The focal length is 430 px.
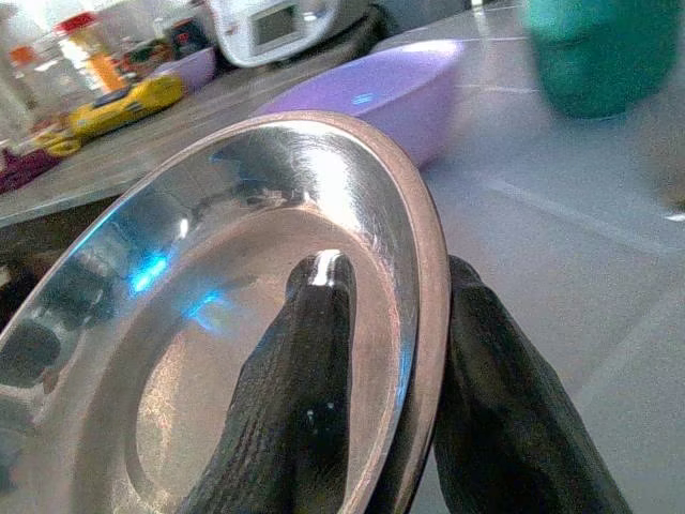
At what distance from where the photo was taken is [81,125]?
0.93m

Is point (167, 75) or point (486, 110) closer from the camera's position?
point (486, 110)

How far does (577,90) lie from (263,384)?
24.4cm

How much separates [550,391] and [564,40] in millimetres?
222

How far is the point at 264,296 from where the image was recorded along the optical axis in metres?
0.16

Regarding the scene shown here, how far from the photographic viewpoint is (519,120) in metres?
0.27

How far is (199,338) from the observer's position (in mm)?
172

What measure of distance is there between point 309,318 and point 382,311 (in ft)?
0.17

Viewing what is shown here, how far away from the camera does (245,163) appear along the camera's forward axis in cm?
16.9

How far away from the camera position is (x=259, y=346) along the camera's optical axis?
7.1 cm

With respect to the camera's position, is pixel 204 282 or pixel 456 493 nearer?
pixel 456 493

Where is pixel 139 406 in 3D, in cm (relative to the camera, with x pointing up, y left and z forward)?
(-6.1, 7.9, 16.7)

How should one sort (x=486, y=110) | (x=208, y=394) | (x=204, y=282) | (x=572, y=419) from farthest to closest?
(x=486, y=110) > (x=204, y=282) > (x=208, y=394) > (x=572, y=419)

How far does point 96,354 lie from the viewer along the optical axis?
0.18 m

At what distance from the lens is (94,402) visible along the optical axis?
173 millimetres

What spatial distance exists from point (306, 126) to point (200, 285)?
87 millimetres

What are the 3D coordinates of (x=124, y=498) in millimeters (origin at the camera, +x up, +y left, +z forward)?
(-81, 71, 141)

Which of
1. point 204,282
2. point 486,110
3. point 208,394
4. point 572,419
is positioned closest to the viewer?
point 572,419

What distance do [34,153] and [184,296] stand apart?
0.91 m

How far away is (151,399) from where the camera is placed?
16.6 centimetres

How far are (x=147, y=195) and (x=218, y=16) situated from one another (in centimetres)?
80.6

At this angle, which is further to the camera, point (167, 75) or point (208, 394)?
point (167, 75)

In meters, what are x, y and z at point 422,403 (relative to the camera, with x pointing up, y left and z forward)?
(-0.023, -0.012, 0.065)
